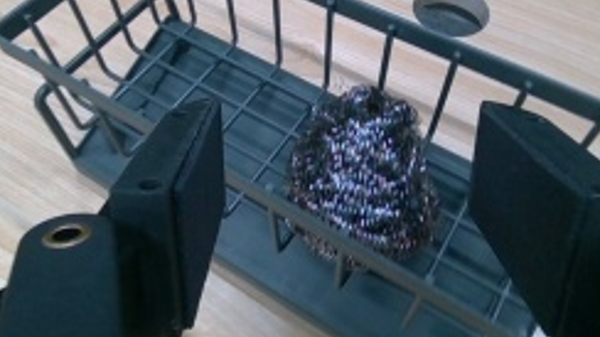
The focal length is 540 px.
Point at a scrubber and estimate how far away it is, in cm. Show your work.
Pixel: (367, 173)
Edge pixels: (305, 127), (437, 204)
Apparent size = sqrt((437 - 305)**2 + (204 - 127)**2) = 153 px
True size ~ 5.1 cm
Depth = focal length * true size / apparent size = 540 * 5.1 / 153 = 18.0 cm
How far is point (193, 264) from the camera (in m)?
0.078
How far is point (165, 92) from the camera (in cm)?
27.4
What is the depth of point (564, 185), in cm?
7.4
